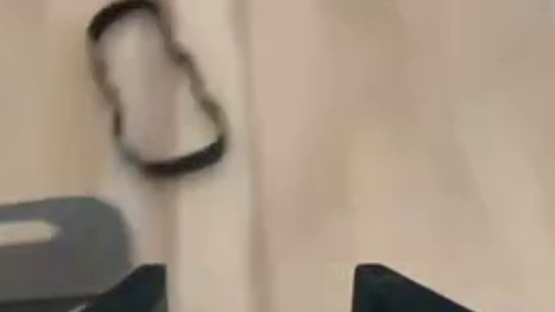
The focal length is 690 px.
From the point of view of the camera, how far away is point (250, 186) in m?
0.380

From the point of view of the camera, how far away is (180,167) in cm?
38.8

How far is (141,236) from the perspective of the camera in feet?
1.203

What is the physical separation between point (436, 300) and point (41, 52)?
0.408 meters

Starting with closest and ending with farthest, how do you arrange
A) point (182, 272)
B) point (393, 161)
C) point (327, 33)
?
point (182, 272)
point (393, 161)
point (327, 33)

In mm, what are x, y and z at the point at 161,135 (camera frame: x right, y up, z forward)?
(-69, 12, 403)

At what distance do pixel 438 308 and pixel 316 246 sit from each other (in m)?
0.269

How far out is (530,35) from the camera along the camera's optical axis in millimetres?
427

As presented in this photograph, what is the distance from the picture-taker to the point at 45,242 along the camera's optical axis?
30.8cm

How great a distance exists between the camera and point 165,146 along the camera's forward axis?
0.399 m

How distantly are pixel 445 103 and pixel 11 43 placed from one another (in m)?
0.284

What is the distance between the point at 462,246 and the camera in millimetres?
353

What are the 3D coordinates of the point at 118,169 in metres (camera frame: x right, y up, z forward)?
(-0.093, -0.008, 0.392)

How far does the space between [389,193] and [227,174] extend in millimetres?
88

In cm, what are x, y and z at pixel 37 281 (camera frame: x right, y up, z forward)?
(-12.1, -6.3, 33.5)

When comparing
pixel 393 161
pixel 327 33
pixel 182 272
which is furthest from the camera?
pixel 327 33

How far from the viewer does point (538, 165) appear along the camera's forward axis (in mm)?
377

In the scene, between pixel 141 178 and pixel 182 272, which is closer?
pixel 182 272

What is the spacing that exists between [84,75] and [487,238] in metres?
0.258

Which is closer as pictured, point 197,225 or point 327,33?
point 197,225

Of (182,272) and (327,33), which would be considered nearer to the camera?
(182,272)

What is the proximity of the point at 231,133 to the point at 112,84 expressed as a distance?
8.8 centimetres

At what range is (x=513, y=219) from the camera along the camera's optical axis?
14.17 inches
